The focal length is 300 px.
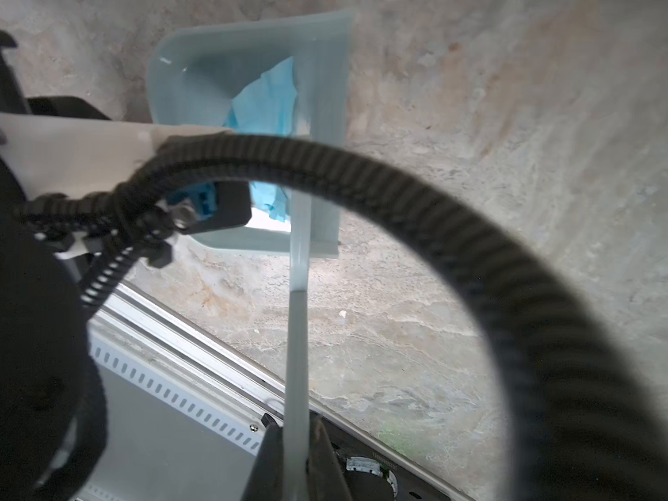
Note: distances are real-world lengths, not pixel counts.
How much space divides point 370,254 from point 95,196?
6.82 inches

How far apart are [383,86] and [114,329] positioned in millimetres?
317

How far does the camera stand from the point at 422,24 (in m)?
0.17

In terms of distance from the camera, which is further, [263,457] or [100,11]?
[100,11]

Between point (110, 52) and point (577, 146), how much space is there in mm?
277

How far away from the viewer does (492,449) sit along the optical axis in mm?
302

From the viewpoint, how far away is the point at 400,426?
0.986 feet

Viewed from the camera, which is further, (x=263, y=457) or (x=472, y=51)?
(x=472, y=51)

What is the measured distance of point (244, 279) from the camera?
241 millimetres

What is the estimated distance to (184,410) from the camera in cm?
31.7

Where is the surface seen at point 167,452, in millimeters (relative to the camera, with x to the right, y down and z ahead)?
(-228, 260, 362)

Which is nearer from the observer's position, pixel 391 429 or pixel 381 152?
pixel 381 152

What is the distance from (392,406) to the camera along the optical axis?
29.0 cm

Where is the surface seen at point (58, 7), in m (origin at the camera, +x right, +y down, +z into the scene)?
(-0.167, -0.139, 0.166)

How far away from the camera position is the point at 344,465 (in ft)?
1.07

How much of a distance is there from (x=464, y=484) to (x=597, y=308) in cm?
22.6

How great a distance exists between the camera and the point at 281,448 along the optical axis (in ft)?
0.25
